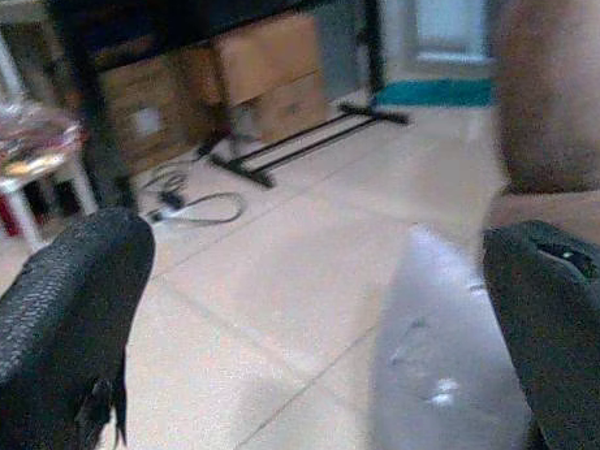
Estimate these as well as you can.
What's the camera depth reading for point (410, 295)?
1: 41.9 cm 2: 63.8 cm
Answer: 2
Tell me the distance between the camera and the grey pillow at pixel (441, 398).
1: 26.5 cm 2: 227.8 cm 3: 111.2 cm 4: 54.3 cm
Answer: 4
Depth reading at point (220, 429)?
1: 154.6 cm 2: 259.9 cm 3: 92.0 cm 4: 436.8 cm
Answer: 3
Camera-to-point (488, 428) range?
1: 52.3 cm 2: 80.2 cm
Answer: 1
Camera-to-point (294, 403) range?
1: 146.5 cm 2: 61.0 cm 3: 94.6 cm 4: 39.4 cm
Answer: 3
how far between point (220, 429) and the grey pillow at pixel (441, 398)
1: 50.1 cm 2: 25.1 cm 3: 100.2 cm
Answer: 1
